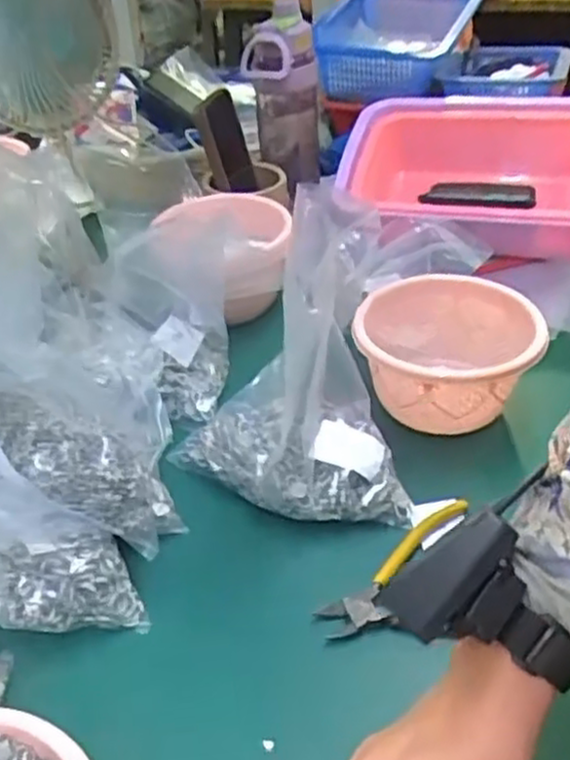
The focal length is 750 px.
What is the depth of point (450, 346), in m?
0.603
